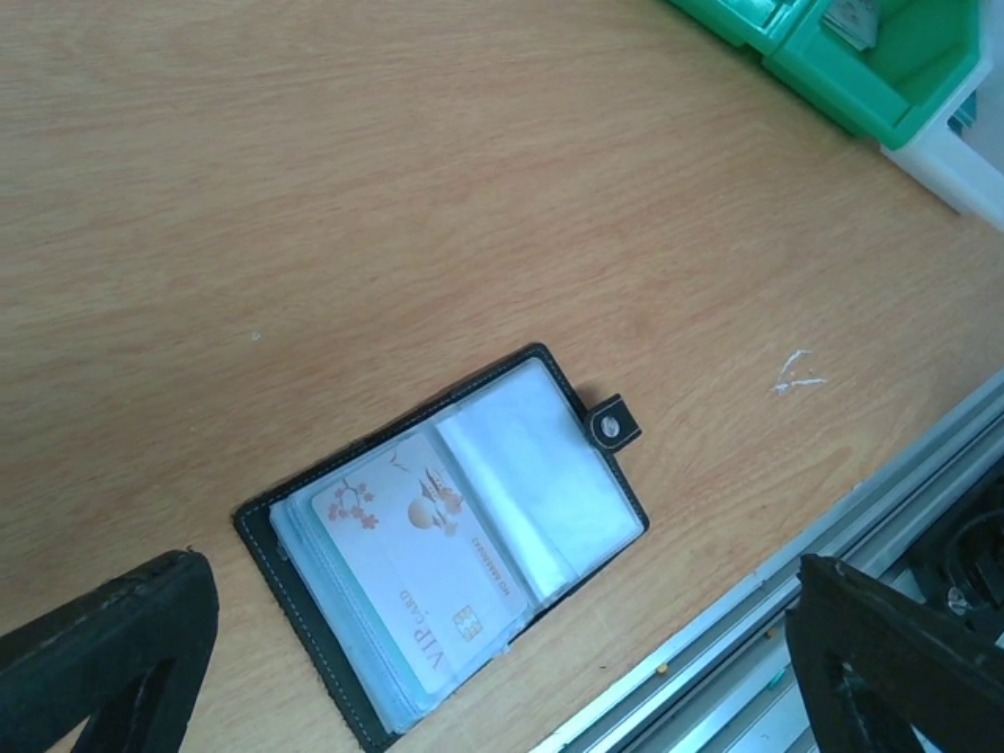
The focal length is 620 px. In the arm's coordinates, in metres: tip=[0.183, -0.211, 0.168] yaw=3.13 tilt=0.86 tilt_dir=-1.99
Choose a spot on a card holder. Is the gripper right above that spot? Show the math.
Card holder: pixel (424, 545)
Spot straight below the gripper: (332, 577)
Offset right in the picture ≈ 0.035 m
Offset up in the picture ≈ 0.012 m
Picture right, in the arm's axes = (cos(yaw), sin(yaw)) = (cos(3.13), sin(3.13)) = (-1.000, 0.012)
Picture up, in the arm's axes = (-sin(yaw), cos(yaw)) = (-0.012, -1.000)
Move = offset right × picture right + offset up × picture up = 0.035 × (-1.000, 0.012) + 0.012 × (-0.012, -1.000) = (-0.035, -0.012) m
Target = tip + move = (0.183, -0.211) + (-0.035, -0.012) = (0.148, -0.223) m
Length of the move = √((-0.035)² + (-0.012)²) = 0.037 m
Lined up (within 0.02 m)? 0.037 ≥ 0.02, so no
